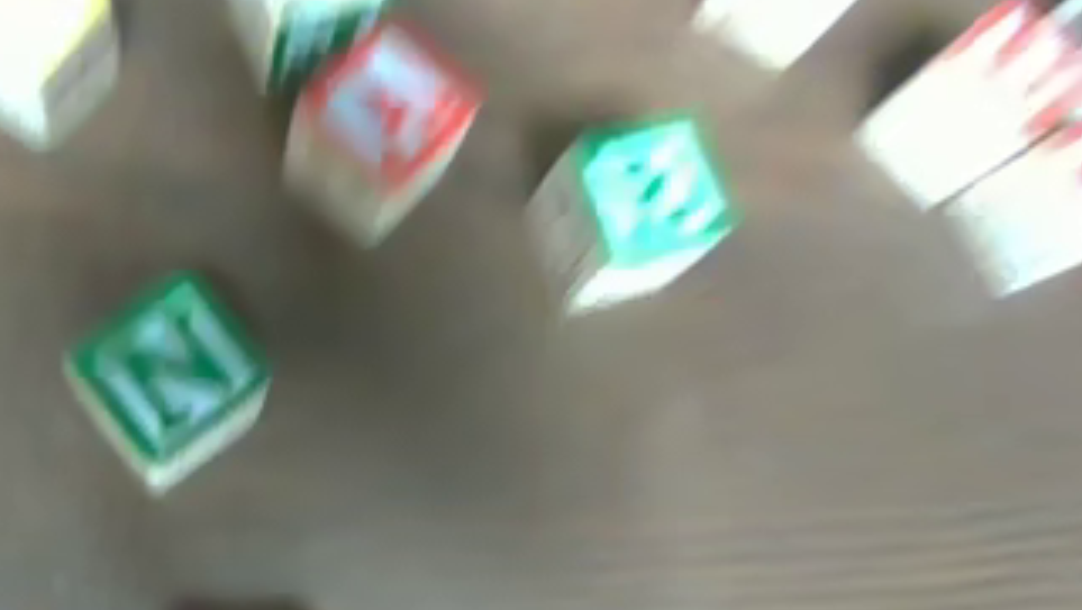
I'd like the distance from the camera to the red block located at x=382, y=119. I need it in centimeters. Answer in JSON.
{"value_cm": 23.5}
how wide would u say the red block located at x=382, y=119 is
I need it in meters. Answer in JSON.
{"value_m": 0.045}
